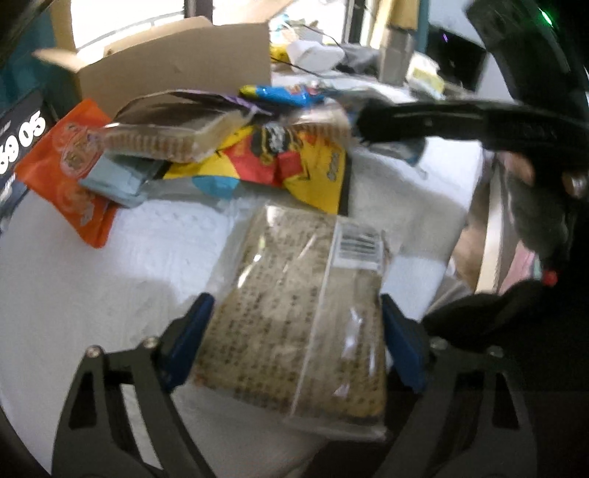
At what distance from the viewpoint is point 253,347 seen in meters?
0.08

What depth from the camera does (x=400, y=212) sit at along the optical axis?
0.565 ft

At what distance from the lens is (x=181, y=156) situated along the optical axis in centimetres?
12.4

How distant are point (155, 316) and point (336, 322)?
10.3 centimetres

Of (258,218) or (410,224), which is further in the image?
(410,224)

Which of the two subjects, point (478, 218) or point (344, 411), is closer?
point (344, 411)

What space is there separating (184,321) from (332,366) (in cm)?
6.4

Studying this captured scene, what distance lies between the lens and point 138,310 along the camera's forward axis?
0.361 feet

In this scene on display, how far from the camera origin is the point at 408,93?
0.40 meters

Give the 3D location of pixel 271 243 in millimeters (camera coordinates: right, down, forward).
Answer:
(-11, 3, 114)

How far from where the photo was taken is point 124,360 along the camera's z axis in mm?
55

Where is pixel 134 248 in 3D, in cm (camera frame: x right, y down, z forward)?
(-11.6, 0.8, 13.6)

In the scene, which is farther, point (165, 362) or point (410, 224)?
point (410, 224)

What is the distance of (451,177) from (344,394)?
0.26m

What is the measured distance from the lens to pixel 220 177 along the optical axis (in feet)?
0.46

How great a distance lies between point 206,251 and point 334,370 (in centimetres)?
10.6

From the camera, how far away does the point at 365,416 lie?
65 mm

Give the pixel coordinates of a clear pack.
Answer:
(295, 313)
